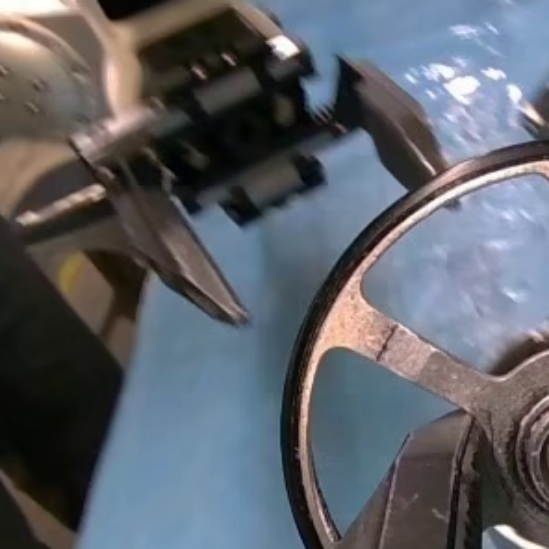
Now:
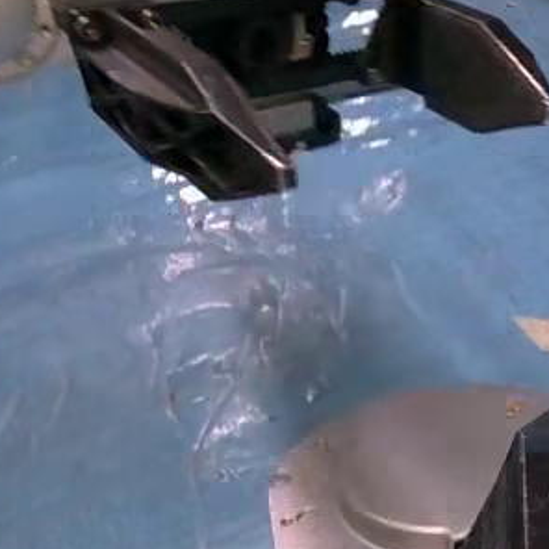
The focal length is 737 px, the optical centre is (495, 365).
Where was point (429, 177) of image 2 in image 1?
out of view
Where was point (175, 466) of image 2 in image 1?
hidden
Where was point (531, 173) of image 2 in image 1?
out of view
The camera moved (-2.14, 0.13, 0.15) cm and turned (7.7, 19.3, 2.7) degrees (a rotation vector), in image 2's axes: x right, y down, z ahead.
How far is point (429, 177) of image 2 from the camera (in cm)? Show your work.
Same point in image 1: out of view, so can't triangulate
Estimated depth ~ 43.3 cm
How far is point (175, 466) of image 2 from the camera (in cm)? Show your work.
Same point in image 1: hidden, so can't triangulate
Estimated depth ~ 26.3 cm
